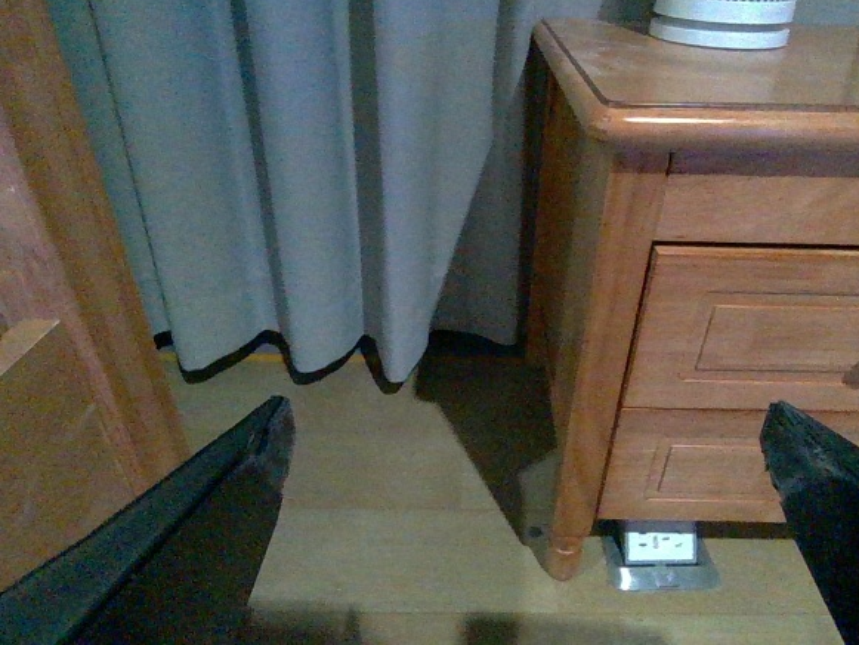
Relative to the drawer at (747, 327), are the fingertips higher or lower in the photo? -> Lower.
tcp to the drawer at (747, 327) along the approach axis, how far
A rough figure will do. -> 29cm.
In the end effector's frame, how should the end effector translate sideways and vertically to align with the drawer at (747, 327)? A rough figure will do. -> Right 19cm; down 17cm.
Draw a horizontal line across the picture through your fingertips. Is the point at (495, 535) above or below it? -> Below.
